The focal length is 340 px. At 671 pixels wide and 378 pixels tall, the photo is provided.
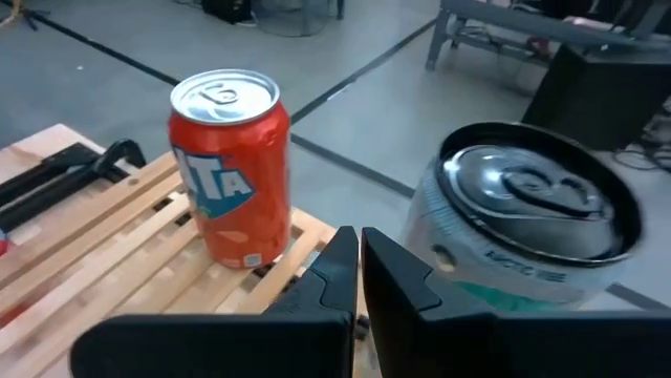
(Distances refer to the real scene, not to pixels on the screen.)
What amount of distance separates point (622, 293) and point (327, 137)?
1558 millimetres

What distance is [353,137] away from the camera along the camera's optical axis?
6.712 feet

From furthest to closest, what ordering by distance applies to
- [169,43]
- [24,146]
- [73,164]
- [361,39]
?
[361,39]
[169,43]
[24,146]
[73,164]

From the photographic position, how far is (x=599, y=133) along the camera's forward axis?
194.7cm

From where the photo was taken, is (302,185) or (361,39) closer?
(302,185)

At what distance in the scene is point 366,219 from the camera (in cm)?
158.8

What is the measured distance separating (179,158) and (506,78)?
119.10 inches

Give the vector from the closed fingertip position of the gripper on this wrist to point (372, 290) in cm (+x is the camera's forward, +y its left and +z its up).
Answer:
(-2.1, 0.0, -0.8)

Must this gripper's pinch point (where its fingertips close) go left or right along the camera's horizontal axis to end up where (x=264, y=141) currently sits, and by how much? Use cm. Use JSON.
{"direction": "left", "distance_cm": 4.5}

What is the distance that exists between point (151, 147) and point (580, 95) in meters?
2.31

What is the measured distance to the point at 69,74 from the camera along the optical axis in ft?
7.84

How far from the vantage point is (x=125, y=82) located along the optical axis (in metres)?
2.34

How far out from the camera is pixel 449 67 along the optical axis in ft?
9.08

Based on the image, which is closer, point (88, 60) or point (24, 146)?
point (24, 146)

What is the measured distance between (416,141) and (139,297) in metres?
1.95

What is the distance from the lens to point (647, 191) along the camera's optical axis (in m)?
1.81

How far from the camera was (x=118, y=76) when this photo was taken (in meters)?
2.40

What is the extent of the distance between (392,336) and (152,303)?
7.96 inches

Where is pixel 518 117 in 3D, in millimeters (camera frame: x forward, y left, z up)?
(2279, -1246, 462)

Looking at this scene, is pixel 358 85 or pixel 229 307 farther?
pixel 358 85

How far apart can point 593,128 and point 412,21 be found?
2206mm

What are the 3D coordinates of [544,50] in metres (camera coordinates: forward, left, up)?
(2.392, -1.500, 0.956)

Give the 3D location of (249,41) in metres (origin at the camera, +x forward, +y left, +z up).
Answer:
(2.929, 0.732, 1.245)

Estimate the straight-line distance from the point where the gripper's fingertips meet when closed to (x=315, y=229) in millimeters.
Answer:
167

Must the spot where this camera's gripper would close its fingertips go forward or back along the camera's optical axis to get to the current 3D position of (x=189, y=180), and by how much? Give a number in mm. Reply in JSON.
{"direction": "forward", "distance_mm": 72}

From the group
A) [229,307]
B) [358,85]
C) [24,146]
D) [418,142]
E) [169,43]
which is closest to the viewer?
[229,307]

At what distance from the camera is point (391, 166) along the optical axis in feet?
6.12
